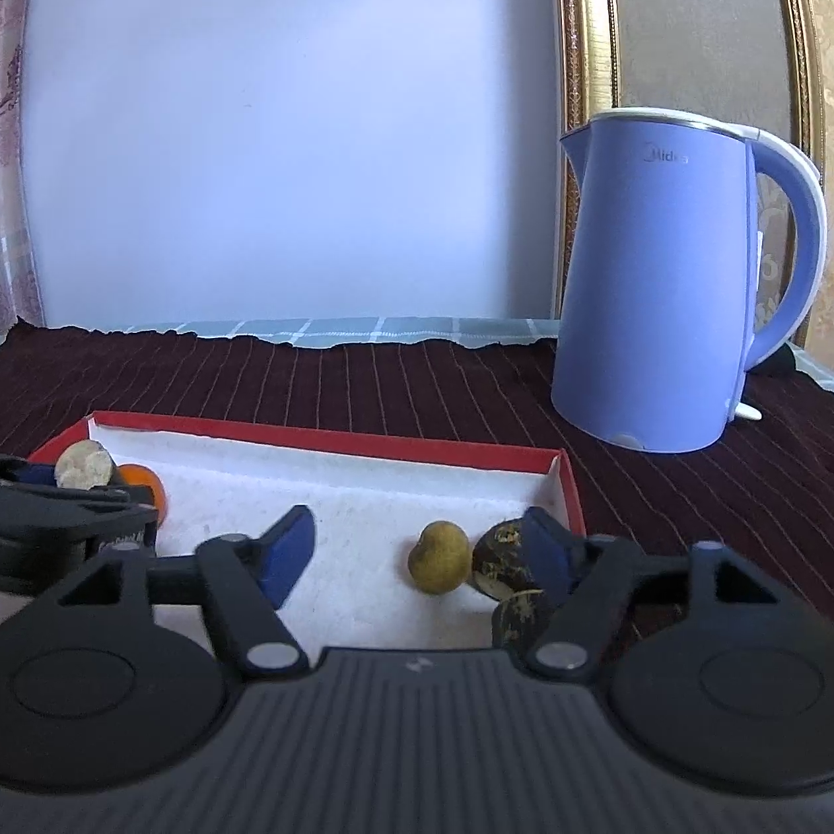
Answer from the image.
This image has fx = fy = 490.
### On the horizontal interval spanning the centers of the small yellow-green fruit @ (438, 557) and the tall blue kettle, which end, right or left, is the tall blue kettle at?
right

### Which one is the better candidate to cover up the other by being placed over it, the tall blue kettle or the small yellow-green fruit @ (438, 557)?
the tall blue kettle

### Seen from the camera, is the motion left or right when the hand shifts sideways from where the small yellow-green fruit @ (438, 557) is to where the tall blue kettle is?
right

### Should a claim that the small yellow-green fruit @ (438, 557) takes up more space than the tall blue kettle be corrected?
yes

